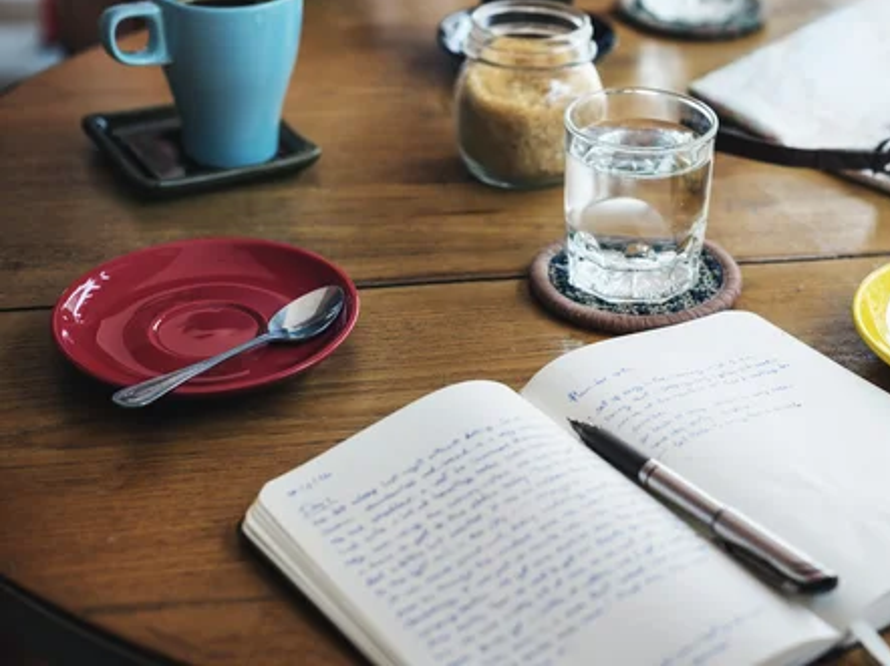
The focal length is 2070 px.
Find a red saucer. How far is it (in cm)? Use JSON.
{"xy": [198, 314], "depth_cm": 98.8}
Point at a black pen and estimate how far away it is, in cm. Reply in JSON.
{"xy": [713, 516], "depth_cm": 84.1}
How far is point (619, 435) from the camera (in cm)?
90.2
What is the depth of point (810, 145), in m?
1.190
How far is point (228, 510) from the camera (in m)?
0.859
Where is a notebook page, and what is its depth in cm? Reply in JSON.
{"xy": [796, 449], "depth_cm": 89.0}
